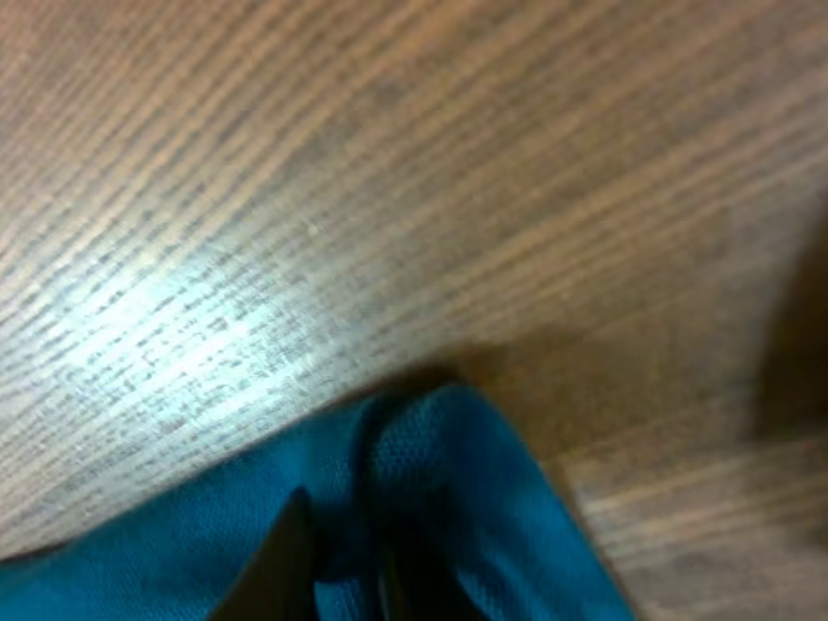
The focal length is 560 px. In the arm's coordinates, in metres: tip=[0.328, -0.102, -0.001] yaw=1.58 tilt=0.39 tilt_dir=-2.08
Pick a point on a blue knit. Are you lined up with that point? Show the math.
Blue knit: at (149, 570)
Going straight down, the gripper lands at: (355, 514)
Gap right in the picture: about -0.052 m
Gap up in the picture: about -0.031 m
Picture right, in the arm's axes = (cos(yaw), sin(yaw)) = (cos(1.58), sin(1.58)) = (-0.009, 1.000)
Picture up, in the arm's axes = (-sin(yaw), cos(yaw)) = (-1.000, -0.009)
Move = gap right * picture right + gap up * picture up = -0.052 * (-0.009, 1.000) + (-0.031) * (-1.000, -0.009) = (0.031, -0.052) m
Target = tip + move = (0.328, -0.102) + (0.031, -0.052) = (0.359, -0.154) m
Length of the move = sqrt(0.031^2 + (-0.052)^2) = 0.061 m
Lined up (within 0.02 m)? 0.061 >= 0.02, so no
